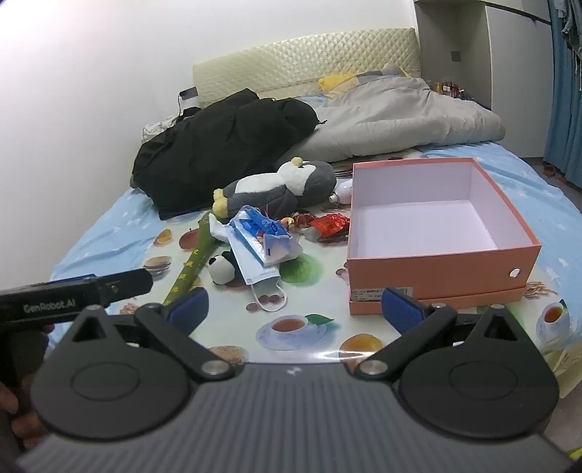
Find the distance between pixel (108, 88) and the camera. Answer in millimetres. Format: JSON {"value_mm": 1437}
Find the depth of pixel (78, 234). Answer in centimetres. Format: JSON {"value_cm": 122.1}
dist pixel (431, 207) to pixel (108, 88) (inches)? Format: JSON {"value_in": 83.8}
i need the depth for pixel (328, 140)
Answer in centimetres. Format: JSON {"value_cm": 82.3}
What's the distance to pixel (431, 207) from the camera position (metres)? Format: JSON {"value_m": 0.607}
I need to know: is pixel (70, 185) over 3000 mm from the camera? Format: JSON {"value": false}
